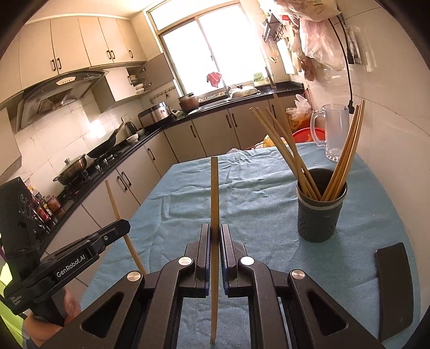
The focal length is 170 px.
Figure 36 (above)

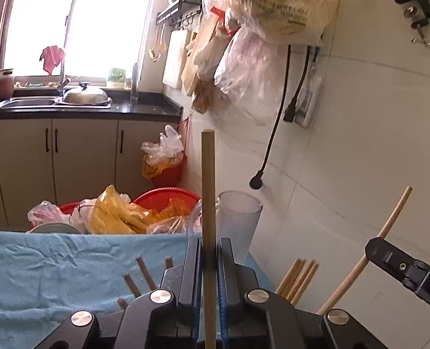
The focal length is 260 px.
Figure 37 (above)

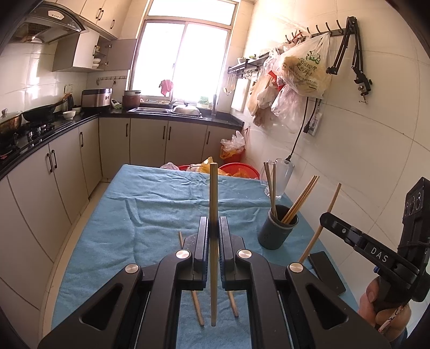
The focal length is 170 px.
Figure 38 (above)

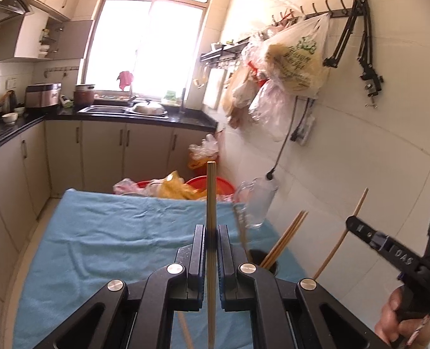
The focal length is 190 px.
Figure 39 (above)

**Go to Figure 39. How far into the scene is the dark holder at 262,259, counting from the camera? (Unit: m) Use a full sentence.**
From where the picture was taken, the dark holder at 262,259 is about 0.378 m away.

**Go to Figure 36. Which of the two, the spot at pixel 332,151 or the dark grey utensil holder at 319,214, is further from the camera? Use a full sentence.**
Of the spot at pixel 332,151 and the dark grey utensil holder at 319,214, the more distant from the viewpoint is the spot at pixel 332,151.

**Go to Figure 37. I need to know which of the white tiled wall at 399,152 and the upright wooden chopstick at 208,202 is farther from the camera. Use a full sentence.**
Looking at the white tiled wall at 399,152 and the upright wooden chopstick at 208,202, the one further back is the white tiled wall.

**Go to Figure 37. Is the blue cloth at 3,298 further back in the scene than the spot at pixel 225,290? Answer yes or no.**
Yes

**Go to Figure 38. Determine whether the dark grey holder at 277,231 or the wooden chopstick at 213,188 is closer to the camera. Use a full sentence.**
Checking the dark grey holder at 277,231 against the wooden chopstick at 213,188, the one with less depth is the wooden chopstick.

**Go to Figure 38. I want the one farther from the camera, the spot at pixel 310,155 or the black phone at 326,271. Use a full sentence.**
When the spot at pixel 310,155 and the black phone at 326,271 are compared by camera distance, the farther is the spot at pixel 310,155.

